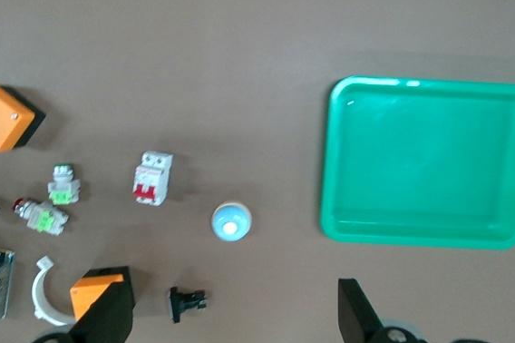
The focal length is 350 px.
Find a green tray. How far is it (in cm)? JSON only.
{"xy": [432, 161], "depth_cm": 57.4}
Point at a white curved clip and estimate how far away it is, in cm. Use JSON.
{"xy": [44, 311], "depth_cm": 60.0}
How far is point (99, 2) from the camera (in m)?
0.54
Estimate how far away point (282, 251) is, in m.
0.60
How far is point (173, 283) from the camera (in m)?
0.61
